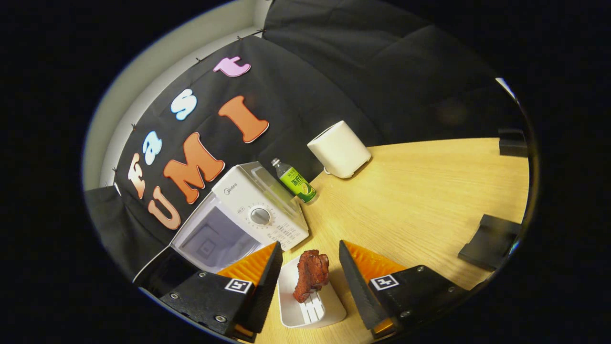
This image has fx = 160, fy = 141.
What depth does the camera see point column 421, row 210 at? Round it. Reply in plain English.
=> 17 centimeters, roughly.
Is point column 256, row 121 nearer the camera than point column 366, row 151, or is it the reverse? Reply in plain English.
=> Closer: point column 366, row 151
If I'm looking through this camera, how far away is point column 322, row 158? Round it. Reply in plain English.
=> I'd estimate 47 centimeters.
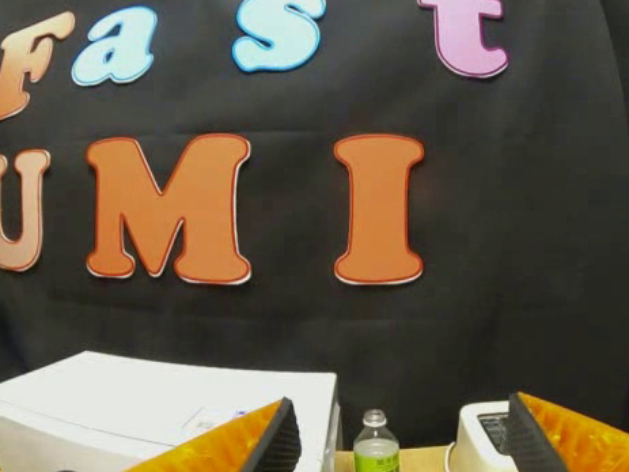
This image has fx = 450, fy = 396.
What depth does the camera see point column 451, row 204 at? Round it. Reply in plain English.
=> 77 centimeters, roughly.
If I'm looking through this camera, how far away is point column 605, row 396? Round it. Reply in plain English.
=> I'd estimate 72 centimeters.
